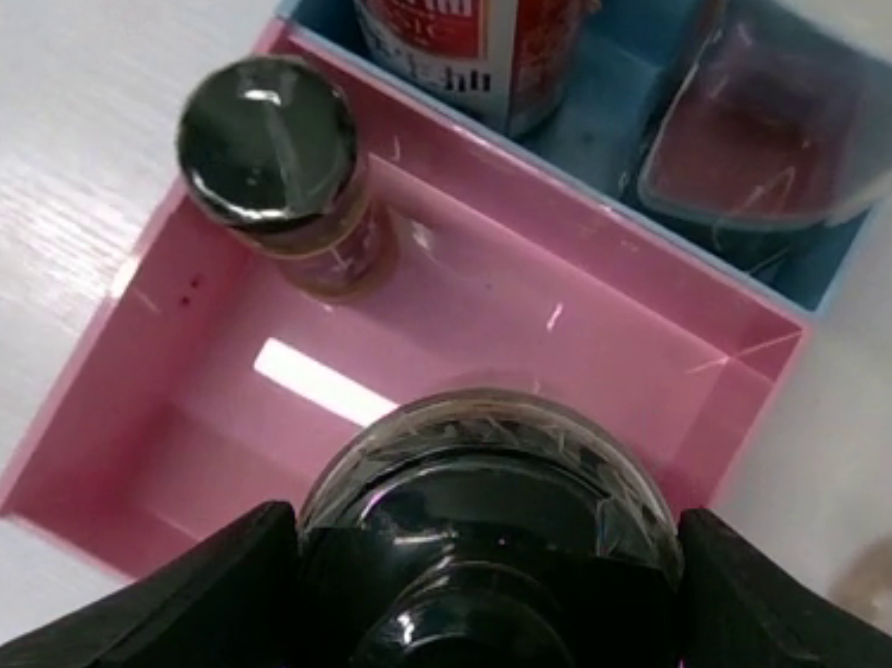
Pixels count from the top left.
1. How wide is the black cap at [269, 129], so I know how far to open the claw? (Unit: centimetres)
3.9 cm
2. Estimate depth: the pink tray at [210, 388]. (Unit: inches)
12.2 in
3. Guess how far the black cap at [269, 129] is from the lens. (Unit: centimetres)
20.9 cm
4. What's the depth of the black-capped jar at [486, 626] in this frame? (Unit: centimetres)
9.8 cm
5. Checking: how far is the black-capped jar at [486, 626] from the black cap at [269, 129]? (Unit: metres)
0.149 m
